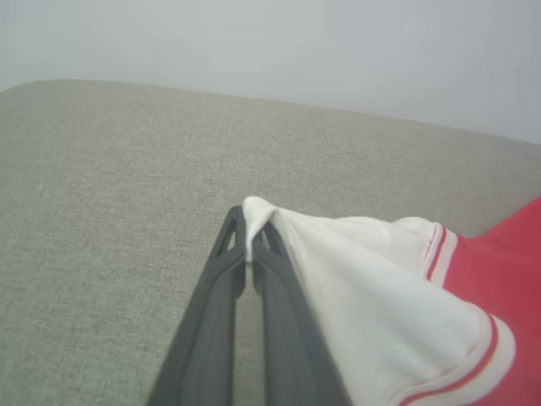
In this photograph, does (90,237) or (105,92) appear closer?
(90,237)

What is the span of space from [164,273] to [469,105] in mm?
729

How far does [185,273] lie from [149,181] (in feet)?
0.317

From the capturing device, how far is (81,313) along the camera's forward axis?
0.504ft

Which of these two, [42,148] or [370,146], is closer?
[42,148]

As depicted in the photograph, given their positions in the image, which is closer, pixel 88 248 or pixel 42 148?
pixel 88 248

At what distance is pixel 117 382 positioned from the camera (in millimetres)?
137

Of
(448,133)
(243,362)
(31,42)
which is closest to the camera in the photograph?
(243,362)

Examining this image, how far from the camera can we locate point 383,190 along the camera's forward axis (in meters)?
0.268

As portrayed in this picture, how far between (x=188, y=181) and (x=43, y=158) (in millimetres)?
140

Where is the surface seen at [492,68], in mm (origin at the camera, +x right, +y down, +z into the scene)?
(463, -281, 560)

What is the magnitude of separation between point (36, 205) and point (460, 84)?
2.451 feet

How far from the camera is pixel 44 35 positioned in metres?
0.508

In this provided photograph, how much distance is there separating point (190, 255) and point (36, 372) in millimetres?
101

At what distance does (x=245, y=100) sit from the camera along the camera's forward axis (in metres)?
0.389

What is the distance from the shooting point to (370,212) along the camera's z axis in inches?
9.60

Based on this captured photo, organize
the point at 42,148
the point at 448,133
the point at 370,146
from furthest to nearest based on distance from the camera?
the point at 448,133 → the point at 370,146 → the point at 42,148

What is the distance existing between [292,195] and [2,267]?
0.213 meters

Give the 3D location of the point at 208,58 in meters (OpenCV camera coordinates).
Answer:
(-0.126, -0.296, 0.542)

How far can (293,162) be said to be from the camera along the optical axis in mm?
281

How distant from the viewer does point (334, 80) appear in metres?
0.575

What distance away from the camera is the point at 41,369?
134mm

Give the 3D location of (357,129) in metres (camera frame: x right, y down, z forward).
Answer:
(0.115, -0.097, 0.364)
